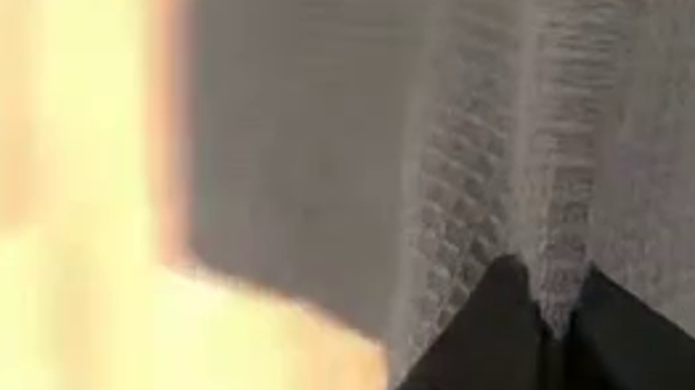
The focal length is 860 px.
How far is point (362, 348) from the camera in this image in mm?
226

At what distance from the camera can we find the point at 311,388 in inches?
9.17

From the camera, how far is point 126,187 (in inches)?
9.45

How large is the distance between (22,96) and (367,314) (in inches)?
4.45

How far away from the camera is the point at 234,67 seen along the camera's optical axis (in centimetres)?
22.2

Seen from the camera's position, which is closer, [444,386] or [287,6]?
[444,386]

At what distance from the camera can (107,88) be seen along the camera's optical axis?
23.6 cm

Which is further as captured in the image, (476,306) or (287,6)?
(287,6)

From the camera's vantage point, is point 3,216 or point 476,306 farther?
point 3,216

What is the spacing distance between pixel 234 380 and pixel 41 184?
3.03 inches

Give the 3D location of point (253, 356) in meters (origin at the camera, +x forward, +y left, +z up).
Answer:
(0.237, 0.024, -0.043)

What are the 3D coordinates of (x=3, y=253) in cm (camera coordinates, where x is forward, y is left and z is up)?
(25.8, 9.8, -1.6)

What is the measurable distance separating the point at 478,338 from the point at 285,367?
159mm

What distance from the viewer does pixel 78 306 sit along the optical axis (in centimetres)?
25.3

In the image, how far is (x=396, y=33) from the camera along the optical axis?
206mm

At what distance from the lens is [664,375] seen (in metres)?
0.07

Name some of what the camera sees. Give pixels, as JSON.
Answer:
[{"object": "towel", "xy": [542, 189]}]

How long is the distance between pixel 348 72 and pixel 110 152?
0.07 meters
